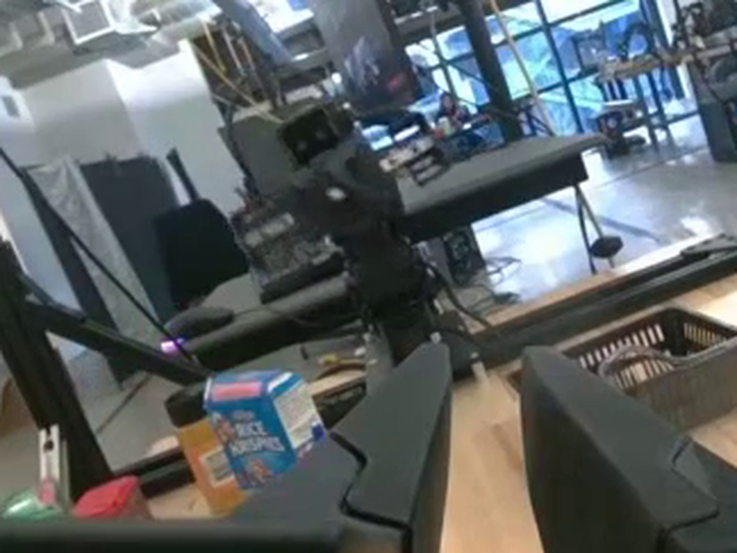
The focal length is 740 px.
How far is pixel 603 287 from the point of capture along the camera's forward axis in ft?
2.668

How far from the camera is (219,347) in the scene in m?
1.160

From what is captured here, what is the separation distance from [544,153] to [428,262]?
51.3cm

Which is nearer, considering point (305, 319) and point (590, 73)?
point (305, 319)

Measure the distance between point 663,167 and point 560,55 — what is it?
110.1 centimetres

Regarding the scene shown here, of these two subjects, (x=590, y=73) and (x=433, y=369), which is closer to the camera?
(x=433, y=369)

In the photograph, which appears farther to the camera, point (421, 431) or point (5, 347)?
point (5, 347)

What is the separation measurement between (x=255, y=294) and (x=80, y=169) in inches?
169.17

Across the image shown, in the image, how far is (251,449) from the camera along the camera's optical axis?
0.549 meters

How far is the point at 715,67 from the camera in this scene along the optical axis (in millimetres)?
4753

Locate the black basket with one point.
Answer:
(660, 360)

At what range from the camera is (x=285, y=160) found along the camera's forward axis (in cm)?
64.7

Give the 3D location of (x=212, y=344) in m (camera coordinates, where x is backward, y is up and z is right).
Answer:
(-1.159, -0.103, -0.235)

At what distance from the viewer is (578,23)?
513.1cm

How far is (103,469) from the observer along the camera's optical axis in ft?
2.607

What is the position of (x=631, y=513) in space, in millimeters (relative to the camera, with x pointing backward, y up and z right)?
(-62, -20, 22)

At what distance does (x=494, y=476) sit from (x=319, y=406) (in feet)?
0.908

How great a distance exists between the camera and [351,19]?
1.221 metres
